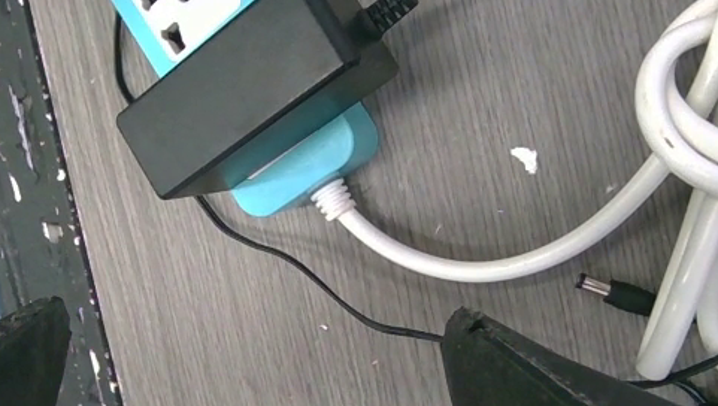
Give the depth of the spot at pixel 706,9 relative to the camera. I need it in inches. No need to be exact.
About 8 inches.
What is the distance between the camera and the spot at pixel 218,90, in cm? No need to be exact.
Estimated at 17 centimeters.
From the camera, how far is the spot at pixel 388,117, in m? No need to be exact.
Depth: 0.24 meters.
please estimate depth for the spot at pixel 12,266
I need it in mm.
That's 292 millimeters.
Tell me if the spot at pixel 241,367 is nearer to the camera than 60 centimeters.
yes
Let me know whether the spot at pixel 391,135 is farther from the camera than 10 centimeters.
yes
